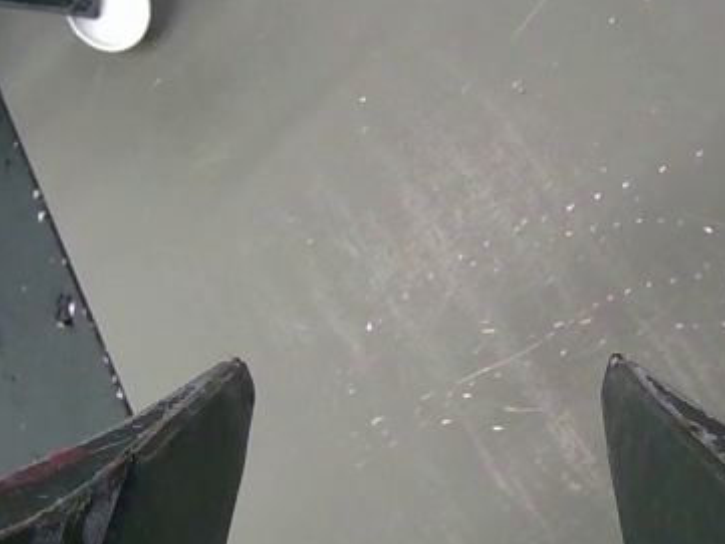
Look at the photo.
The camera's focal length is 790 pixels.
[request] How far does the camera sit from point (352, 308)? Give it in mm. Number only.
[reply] 359
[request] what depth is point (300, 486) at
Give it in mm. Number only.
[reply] 352
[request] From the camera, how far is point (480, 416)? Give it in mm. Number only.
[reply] 315
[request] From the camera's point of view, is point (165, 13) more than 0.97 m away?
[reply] No
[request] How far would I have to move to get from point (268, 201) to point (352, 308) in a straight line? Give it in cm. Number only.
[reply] 7.7
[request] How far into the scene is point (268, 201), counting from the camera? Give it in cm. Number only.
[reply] 39.9
